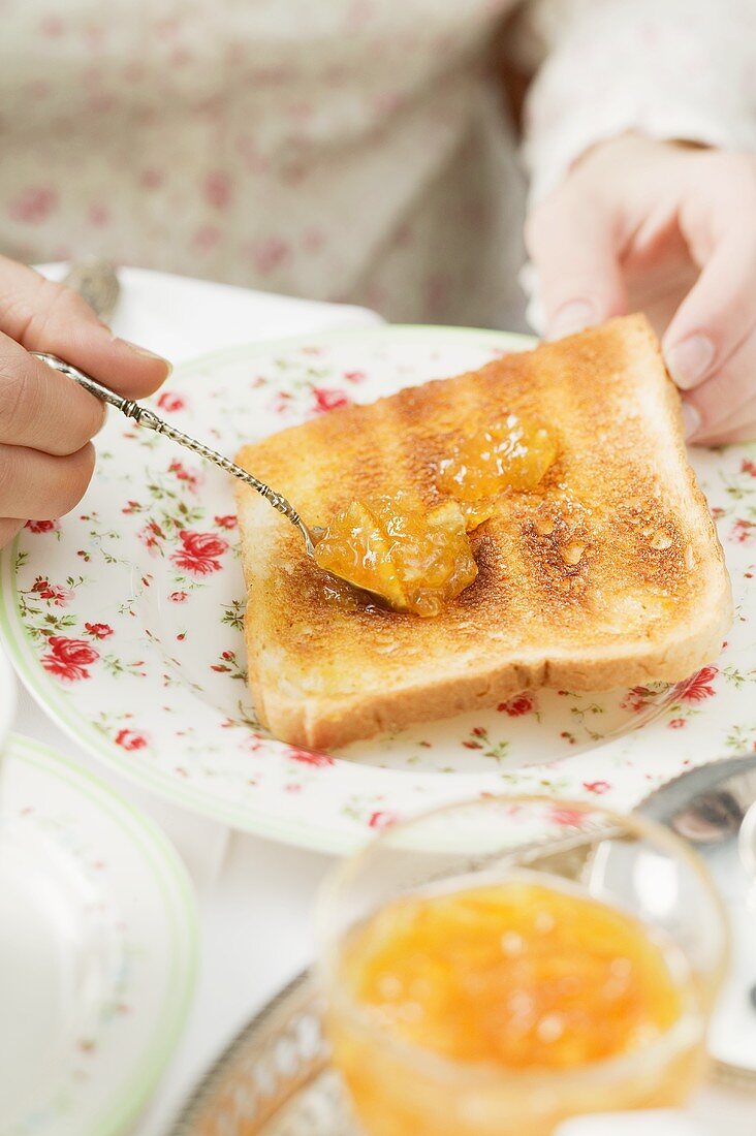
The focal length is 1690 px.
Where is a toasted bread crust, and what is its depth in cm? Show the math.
Pixel: (517, 551)
Opposite edges: (248, 639), (691, 473)
Span in the image = sqrt((691 - 248)^2 + (639 - 473)^2) = 473 px
Physical span: about 11.5 cm
Distance from the camera = focal length * physical span / span in the image = 1690 * 11.5 / 473 = 41.1 cm
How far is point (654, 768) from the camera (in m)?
0.362
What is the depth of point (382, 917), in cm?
29.1
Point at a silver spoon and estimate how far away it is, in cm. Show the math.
Pixel: (183, 440)
Opposite edges: (33, 351), (319, 533)
Span in the image = sqrt((319 - 33)^2 + (533 - 351)^2) = 339 px
Physical span: about 8.2 cm
Distance from the camera = focal length * physical span / span in the image = 1690 * 8.2 / 339 = 40.9 cm
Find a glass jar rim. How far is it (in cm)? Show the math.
Pixel: (489, 1069)
Opposite edges: (318, 956), (724, 967)
Span in the image = sqrt((724 - 318)^2 + (967 - 956)^2) = 406 px
Physical span: about 6.5 cm
Distance from the camera = focal length * physical span / span in the image = 1690 * 6.5 / 406 = 27.1 cm
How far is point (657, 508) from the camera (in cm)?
42.5
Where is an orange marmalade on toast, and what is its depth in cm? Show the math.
Pixel: (438, 535)
Opposite edges: (353, 586), (547, 433)
Span in the image = sqrt((547 - 353)^2 + (586 - 433)^2) = 247 px
Physical span: about 5.9 cm
Distance from the camera = focal length * physical span / span in the image = 1690 * 5.9 / 247 = 40.4 cm
